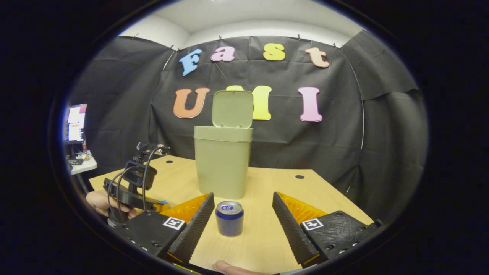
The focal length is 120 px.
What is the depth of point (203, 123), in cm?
89.6
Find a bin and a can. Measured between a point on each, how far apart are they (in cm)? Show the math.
Bin: pixel (223, 164), depth: about 40.3 cm
Can: pixel (229, 217), depth: about 19.6 cm
Difference across the image: about 9.4 cm
Depth difference = 40.3 - 19.6 = 20.7 cm
Straight-line distance = sqrt(difference across the image^2 + depth difference^2) = sqrt(9.4^2 + 20.7^2) = 22.7 cm
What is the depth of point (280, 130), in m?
0.830
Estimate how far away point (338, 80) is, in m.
0.641
